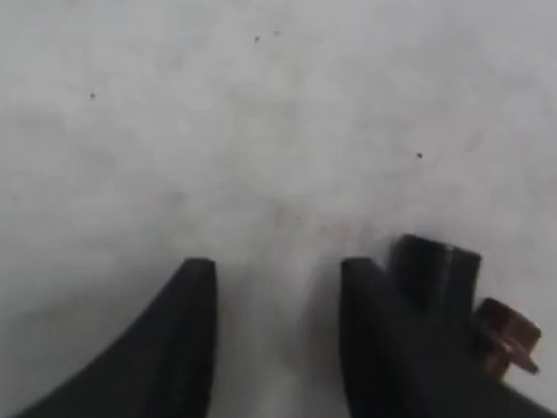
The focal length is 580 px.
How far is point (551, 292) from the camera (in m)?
0.155
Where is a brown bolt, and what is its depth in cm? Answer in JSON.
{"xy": [507, 335], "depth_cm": 12.8}
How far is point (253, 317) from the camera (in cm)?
12.9
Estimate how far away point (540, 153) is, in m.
0.156
